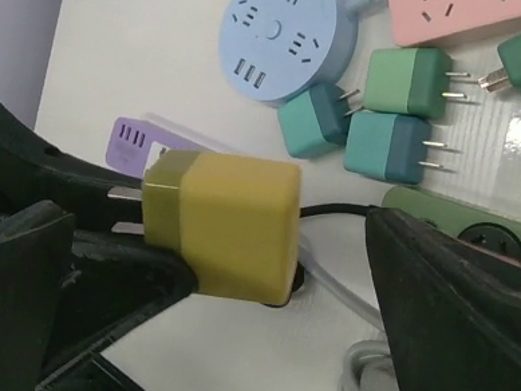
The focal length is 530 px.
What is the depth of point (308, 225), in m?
0.385
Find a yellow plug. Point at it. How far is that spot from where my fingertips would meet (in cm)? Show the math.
Where the fingertips would meet: at (216, 215), depth ≈ 14.9 cm
Yellow plug: at (224, 210), depth ≈ 14.7 cm
Ahead = object depth - fingertip depth = 14.7 - 14.9 = -0.2 cm
Right of the fingertips ≈ 0.2 cm
Down from the fingertips ≈ -0.2 cm
Straight-line distance = √(ahead² + right² + down²) = √((-0.2)² + 0.2² + (-0.2)²) = 0.3 cm
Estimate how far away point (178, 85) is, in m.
0.494
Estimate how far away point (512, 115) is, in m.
0.303
